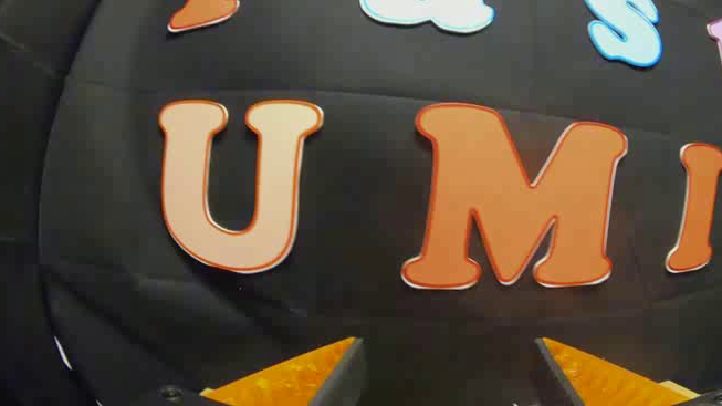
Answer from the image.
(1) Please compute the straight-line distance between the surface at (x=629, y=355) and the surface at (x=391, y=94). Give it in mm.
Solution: 727 mm
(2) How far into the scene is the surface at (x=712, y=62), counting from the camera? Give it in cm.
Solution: 39.9 cm
